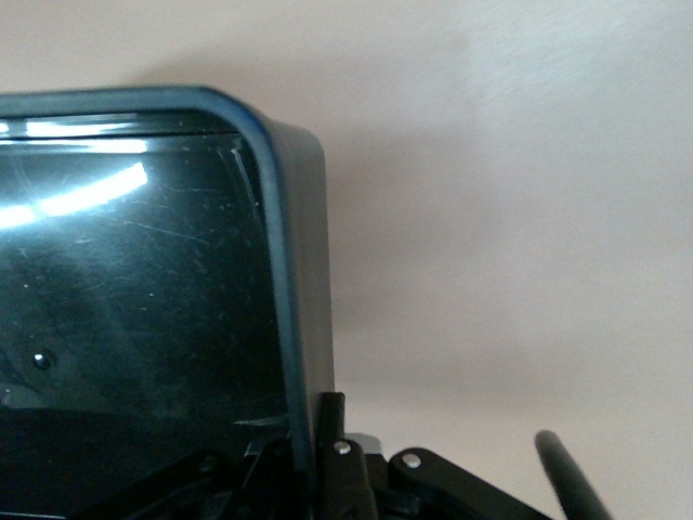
- Quick one: depth of the box wall @ (298, 271), in inches? Tell me briefly.
- Measured from the camera, the box wall @ (298, 271) is 3.8in away.
- What's the camera's distance to the point at (648, 165), in inches? Use a full sentence.
- In this image, the depth of the point at (648, 165) is roughly 10.2in.
- The point at (544, 114) vs the point at (28, 144), which is nearer the lens? Use a full sentence.
- For the point at (544, 114) versus the point at (28, 144), closer to the camera is the point at (28, 144).
- Which one's nearer, the point at (395, 20) or the point at (361, 421)? Use a full sentence.
- Between the point at (395, 20) and the point at (361, 421), the one more in the foreground is the point at (395, 20).
- Could you check if the point at (486, 327) is closer to the camera than 5in? (Y/N)
- N
- How far away does the point at (635, 488) sit from the point where this was shot, in inches? Tell me briefly.
- The point at (635, 488) is at a depth of 13.2in.
